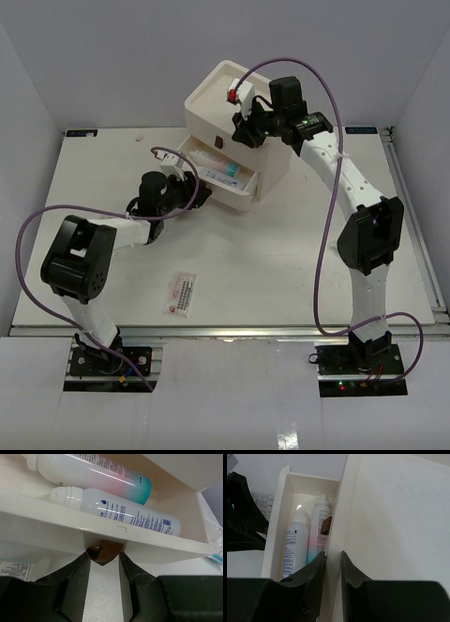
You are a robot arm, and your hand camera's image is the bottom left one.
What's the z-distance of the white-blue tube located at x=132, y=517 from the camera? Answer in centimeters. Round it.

14 cm

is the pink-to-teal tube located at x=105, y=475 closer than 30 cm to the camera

yes

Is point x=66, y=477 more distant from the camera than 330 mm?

no

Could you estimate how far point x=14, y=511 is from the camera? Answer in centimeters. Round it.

8 cm

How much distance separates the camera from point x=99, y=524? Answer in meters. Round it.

0.10 m

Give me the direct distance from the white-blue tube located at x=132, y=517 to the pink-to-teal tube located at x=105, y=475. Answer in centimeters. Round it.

5 cm

